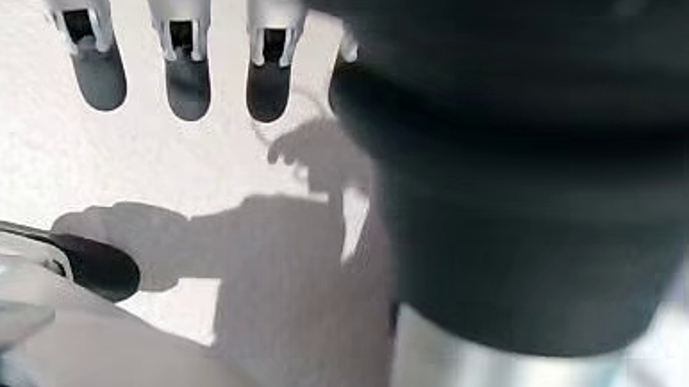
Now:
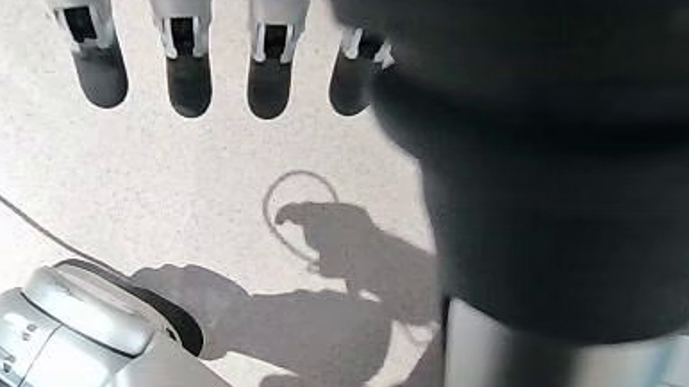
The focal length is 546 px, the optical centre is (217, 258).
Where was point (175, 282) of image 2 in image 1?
[105, 223]
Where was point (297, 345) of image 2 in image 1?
[244, 250]
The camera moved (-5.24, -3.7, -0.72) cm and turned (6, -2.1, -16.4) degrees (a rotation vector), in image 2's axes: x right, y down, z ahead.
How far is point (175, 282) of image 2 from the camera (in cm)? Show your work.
Match in image 1: (105, 223)
Lens distortion: small
Corrected for the turn = (105, 223) rotated by (-6, 2.1, 16.4) degrees = (132, 252)
Disparity in x = 132 − 175 = -43 px
Pixels from centre = 132 − 217 = -85 px
Depth = (focal length × move right − pixels from centre × move ahead) ÷ disparity = (546 × (-5.24) − (-85) × (-0.72)) ÷ (-43) = (-2861.04 − 61.2) ÷ (-43) = -2922.24 ÷ (-43) = 68.0 cm
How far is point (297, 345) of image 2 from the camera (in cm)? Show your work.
Match in image 1: (244, 250)
Lens distortion: small
Corrected for the turn = (244, 250) rotated by (-6, 2.1, 16.4) degrees = (257, 317)
Disparity in x = 257 − 297 = -40 px
Pixels from centre = 257 − 217 = 40 px
Depth = (focal length × move right − pixels from centre × move ahead) ÷ disparity = (546 × (-5.24) − 40 × (-0.72)) ÷ (-40) = (-2861.04 − (-28.8)) ÷ (-40) = -2832.24 ÷ (-40) = 70.8 cm
